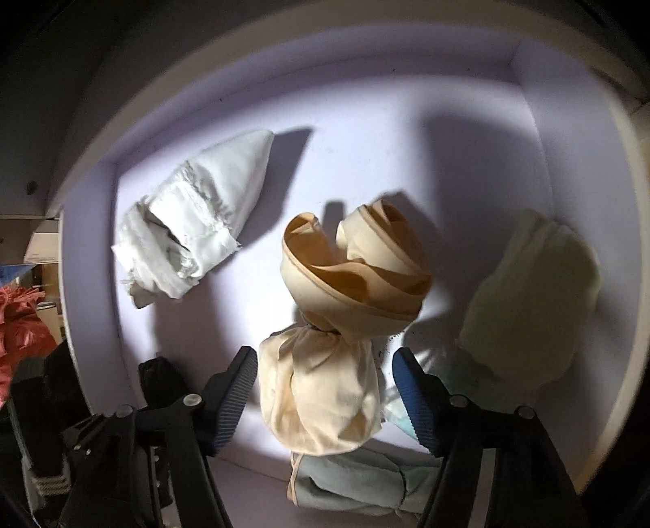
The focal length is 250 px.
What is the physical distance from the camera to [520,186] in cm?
12.5

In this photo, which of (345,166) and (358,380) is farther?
(345,166)

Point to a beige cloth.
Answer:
(358, 275)

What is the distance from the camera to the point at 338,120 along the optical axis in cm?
15.7

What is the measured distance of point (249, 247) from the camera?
18.6 centimetres

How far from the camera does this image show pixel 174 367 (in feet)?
0.71

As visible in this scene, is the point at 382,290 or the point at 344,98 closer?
the point at 382,290

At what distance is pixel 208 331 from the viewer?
0.21 metres

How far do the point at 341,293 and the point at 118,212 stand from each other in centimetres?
33.9

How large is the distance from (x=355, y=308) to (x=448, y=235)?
9.2 centimetres

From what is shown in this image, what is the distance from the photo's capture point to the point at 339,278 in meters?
0.10

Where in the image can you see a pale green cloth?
(531, 300)

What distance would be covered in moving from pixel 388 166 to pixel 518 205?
0.10 metres

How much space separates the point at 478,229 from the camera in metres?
0.14

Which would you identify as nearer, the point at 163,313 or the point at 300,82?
the point at 300,82

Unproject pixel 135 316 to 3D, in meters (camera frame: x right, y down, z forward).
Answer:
(-0.236, 0.047, 0.247)

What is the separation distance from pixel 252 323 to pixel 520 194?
0.22 m

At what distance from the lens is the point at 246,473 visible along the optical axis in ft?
0.70

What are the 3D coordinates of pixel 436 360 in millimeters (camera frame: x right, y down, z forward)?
(75, 54, 149)
